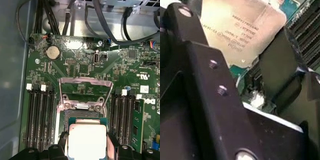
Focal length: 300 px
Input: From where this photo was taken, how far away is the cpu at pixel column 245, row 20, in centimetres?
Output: 14.9 centimeters
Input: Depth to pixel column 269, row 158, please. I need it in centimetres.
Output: 8.1 centimeters
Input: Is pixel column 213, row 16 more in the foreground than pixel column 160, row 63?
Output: No
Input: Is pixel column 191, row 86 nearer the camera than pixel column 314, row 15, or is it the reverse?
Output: Pixel column 191, row 86
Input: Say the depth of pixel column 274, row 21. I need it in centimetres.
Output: 15.1 centimeters
